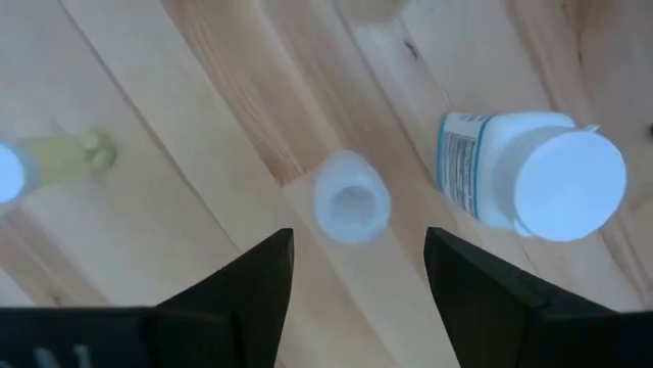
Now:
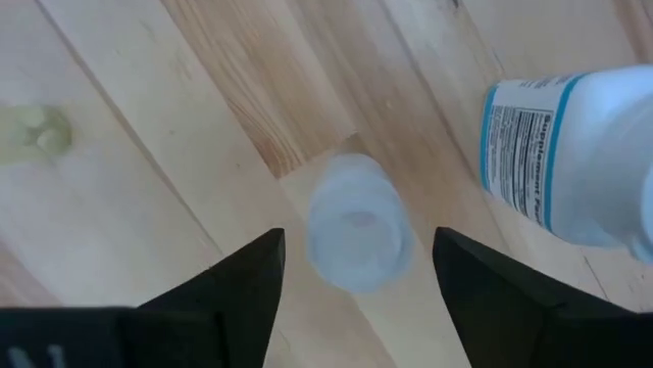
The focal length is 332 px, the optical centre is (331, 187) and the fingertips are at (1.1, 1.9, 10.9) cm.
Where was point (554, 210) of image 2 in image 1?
[479, 205]
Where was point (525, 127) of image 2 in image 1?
[462, 148]
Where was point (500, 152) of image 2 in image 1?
[448, 165]
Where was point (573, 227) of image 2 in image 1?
[489, 216]
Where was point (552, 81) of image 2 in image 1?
[476, 118]
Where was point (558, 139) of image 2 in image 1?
[479, 159]
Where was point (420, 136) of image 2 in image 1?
[393, 151]
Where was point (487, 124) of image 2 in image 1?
[441, 143]
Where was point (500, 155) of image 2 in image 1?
[449, 167]
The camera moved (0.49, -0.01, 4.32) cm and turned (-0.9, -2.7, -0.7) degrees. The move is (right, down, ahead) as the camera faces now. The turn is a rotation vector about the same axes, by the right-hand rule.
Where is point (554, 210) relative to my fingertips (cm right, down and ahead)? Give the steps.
In image 1: (479, 205)
Lens distortion: small
Without the rotation = (479, 205) rotated by (0.9, 2.7, 0.7) degrees = (498, 202)
Shift in x = 498 - 554 = -56 px
Pixels from centre = 498 - 331 = 167 px
Depth = (focal length × move right - pixels from centre × move ahead) / shift = (332 × 0.49 - 167 × 4.32) / (-56) = (162.68 - 721.44) / (-56) = -558.76 / (-56) = 10.0 cm
Right of the camera = (x - centre x) × depth / focal length = (554 - 331) × 10.0 / 332 = 6.7 cm
Down from the camera = (y - centre y) × depth / focal length = (210 - 187) × 10.0 / 332 = 0.7 cm
From the fingertips = (right, down, depth) - fingertips = (6.7, 0.7, 10.0) - (1.1, 1.9, 10.9) = (5.6, -1.2, -0.9) cm
Is that point where the fingertips would close? no
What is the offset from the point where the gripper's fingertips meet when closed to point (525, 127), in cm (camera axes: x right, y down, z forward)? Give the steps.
In image 1: (462, 148)
Lens distortion: small
Without the rotation = (462, 148) rotated by (0.9, 2.7, 0.7) degrees = (481, 144)
Shift in x = 481 - 525 = -44 px
Pixels from centre = 481 - 331 = 150 px
Depth = (focal length × move right - pixels from centre × move ahead) / shift = (332 × 0.49 - 150 × 4.32) / (-44) = (162.68 - 648) / (-44) = -485.32 / (-44) = 11.0 cm
Right of the camera = (x - centre x) × depth / focal length = (525 - 331) × 11.0 / 332 = 6.4 cm
Down from the camera = (y - centre y) × depth / focal length = (127 - 187) × 11.0 / 332 = -2.0 cm
From the fingertips = (right, down, depth) - fingertips = (6.4, -2.0, 11.0) - (1.1, 1.9, 10.9) = (5.3, -3.9, 0.1) cm
Is that point where the fingertips would close? no
